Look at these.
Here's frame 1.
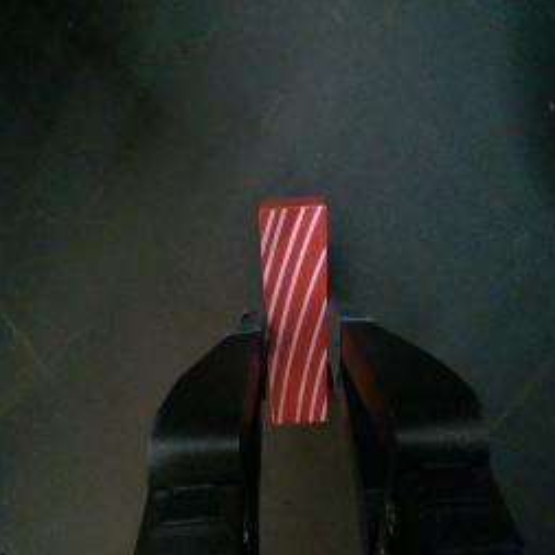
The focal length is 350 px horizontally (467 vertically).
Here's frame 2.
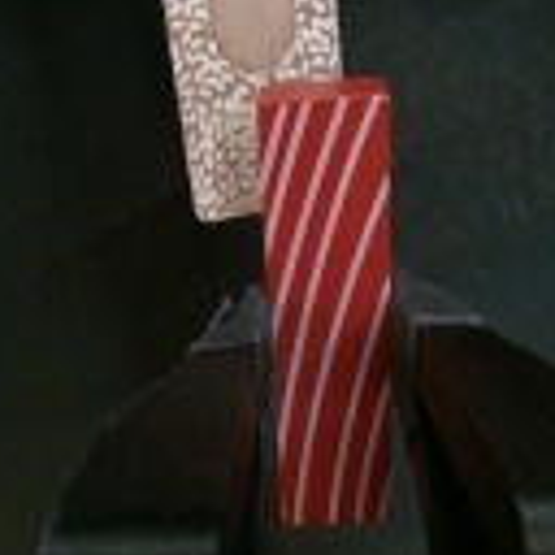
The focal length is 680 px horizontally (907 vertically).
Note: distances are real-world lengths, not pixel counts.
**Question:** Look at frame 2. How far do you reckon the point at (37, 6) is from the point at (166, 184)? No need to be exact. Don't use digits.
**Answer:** Nine centimetres

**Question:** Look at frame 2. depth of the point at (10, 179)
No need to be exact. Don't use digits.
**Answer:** Thirty centimetres

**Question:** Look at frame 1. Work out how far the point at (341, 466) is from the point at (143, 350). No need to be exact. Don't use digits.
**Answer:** Eleven centimetres

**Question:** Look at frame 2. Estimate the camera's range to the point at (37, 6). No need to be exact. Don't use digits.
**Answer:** Thirty-one centimetres

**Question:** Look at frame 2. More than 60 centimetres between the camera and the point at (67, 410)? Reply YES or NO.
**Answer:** NO

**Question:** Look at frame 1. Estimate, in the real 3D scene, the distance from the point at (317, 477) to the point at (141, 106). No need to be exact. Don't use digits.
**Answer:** Seventeen centimetres

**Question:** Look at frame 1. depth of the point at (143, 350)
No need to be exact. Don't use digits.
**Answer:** Eighteen centimetres

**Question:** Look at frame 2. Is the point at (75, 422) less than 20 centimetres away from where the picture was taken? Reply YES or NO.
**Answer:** NO

